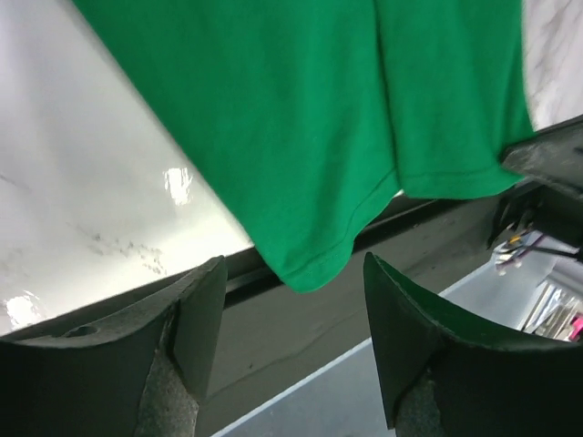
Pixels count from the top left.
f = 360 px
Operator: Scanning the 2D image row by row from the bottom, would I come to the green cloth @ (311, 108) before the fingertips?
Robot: No
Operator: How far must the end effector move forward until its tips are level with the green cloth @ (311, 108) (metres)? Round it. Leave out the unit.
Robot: 0.08
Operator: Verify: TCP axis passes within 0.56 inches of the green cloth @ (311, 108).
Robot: No
